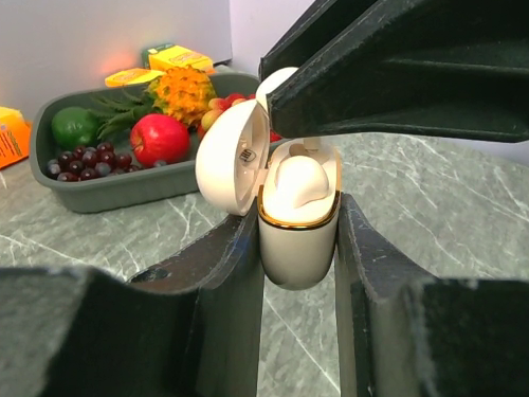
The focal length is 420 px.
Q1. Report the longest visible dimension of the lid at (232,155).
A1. 1.2 inches.

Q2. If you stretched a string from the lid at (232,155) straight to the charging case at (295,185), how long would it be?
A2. 0.7 inches.

